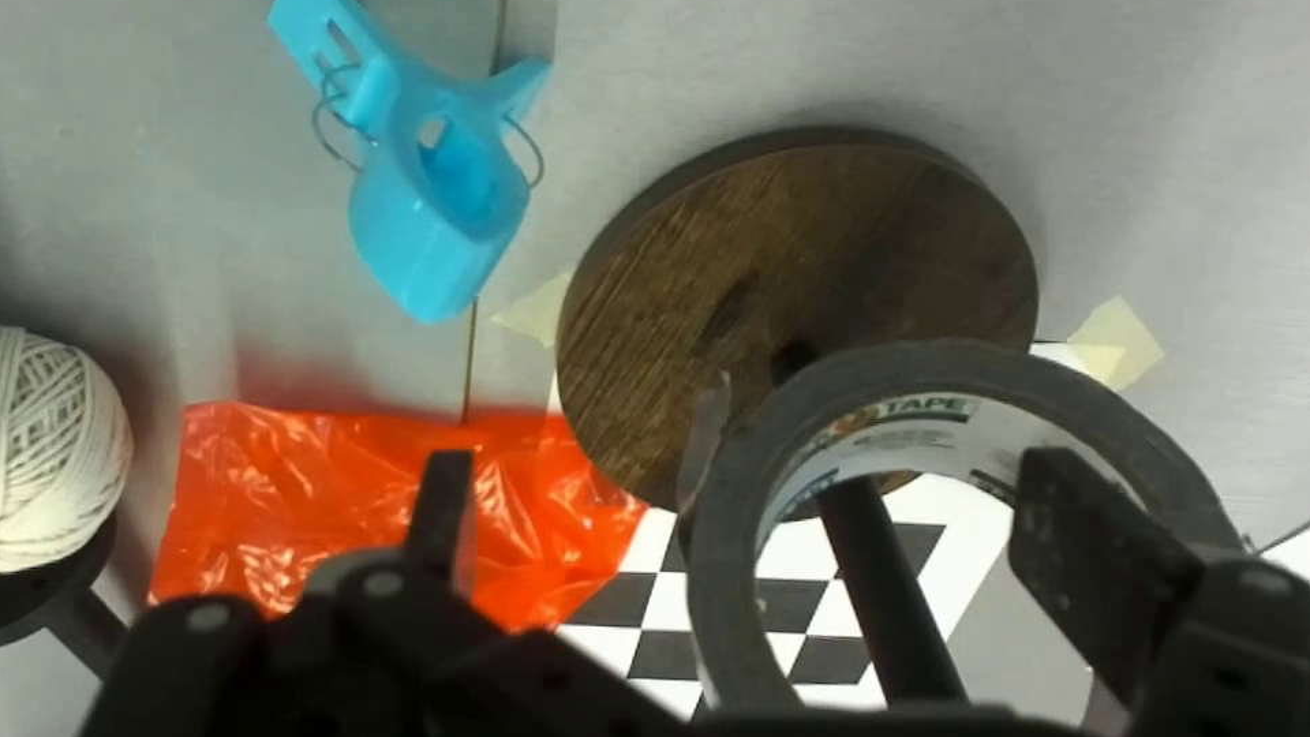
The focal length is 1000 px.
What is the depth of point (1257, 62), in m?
0.308
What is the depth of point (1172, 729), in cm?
8.5
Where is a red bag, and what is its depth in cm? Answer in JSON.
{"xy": [298, 478], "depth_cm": 35.5}
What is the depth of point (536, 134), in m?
0.312
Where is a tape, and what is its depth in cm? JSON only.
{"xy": [934, 407], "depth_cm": 21.0}
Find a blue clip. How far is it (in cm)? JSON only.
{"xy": [442, 195], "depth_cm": 21.0}
